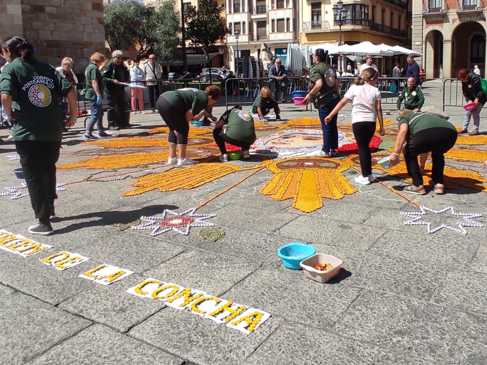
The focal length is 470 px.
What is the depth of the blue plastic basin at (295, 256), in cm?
353.5
